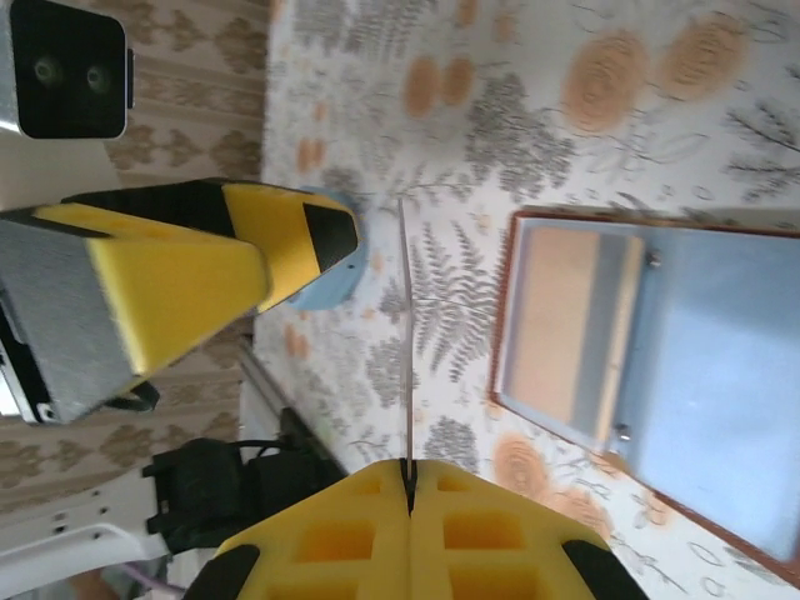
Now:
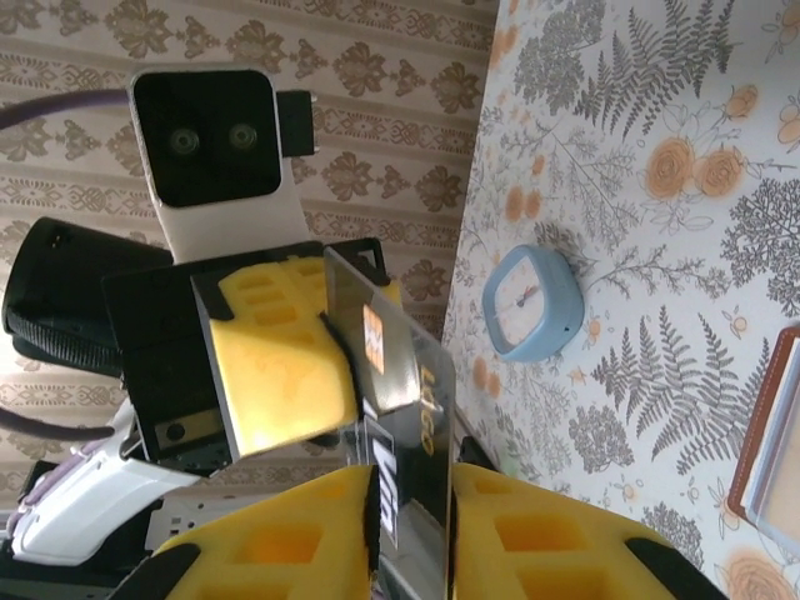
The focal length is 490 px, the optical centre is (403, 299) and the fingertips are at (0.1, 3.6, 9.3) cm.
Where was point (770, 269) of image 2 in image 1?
[500, 162]
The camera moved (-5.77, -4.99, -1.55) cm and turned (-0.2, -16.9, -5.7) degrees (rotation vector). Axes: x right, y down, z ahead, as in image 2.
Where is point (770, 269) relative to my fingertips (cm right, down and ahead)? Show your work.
Same point in image 1: (500, 162)
Lens distortion: small
Without the rotation = (500, 162) rotated by (0.2, 16.9, 5.7) degrees = (680, 163)
Parallax in y = 163 − 269 = -106 px
Pixels from centre = 163 − 299 = -136 px
Depth = (focal length × move down − pixels from centre × move ahead) ÷ parallax = (490 × (-4.99) − (-136) × (-1.55)) ÷ (-106) = (-2445.1 − 210.8) ÷ (-106) = -2655.9 ÷ (-106) = 25.1 cm
Right of the camera ≈ 19.1 cm
Down from the camera ≈ -1.6 cm
From the fingertips = (right, down, depth) − fingertips = (19.1, -1.6, 25.1) − (0.1, 3.6, 9.3) = (19.0, -5.2, 15.8) cm
Between the fingers? no
